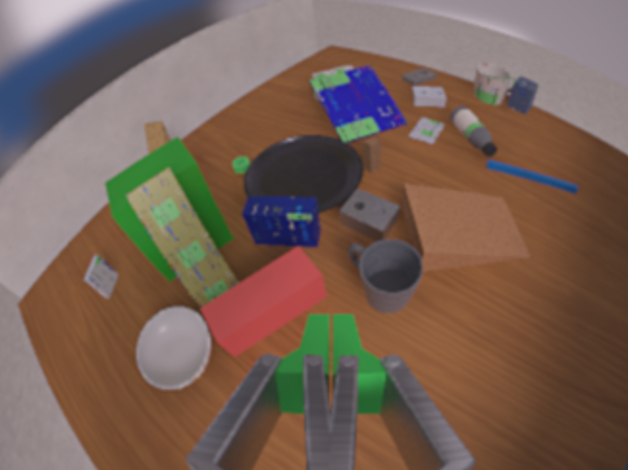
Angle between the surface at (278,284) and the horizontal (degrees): 0
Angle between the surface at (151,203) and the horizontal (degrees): 60
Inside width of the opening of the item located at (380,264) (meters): 0.074
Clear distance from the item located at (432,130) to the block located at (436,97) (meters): 0.055
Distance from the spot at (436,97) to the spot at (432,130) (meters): 0.110
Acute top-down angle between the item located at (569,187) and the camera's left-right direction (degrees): 21
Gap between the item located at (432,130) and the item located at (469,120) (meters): 0.019
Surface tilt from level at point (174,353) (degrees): 0
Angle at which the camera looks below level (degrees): 52
